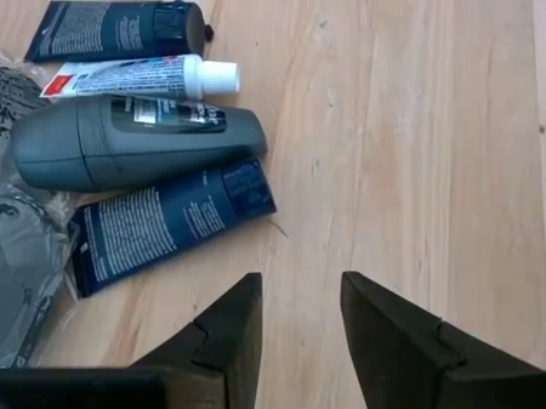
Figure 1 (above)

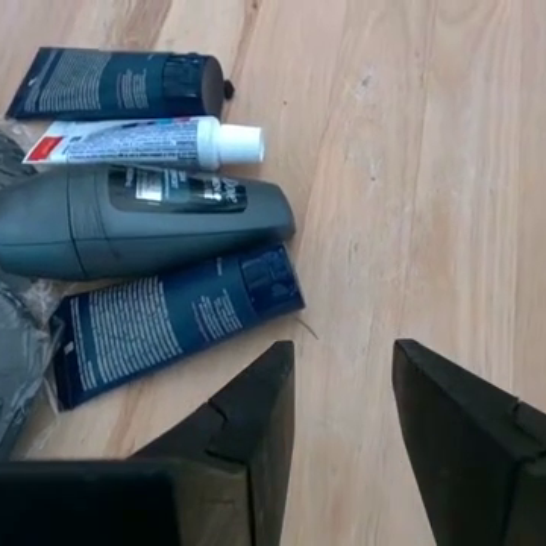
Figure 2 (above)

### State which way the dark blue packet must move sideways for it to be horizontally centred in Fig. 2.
Right

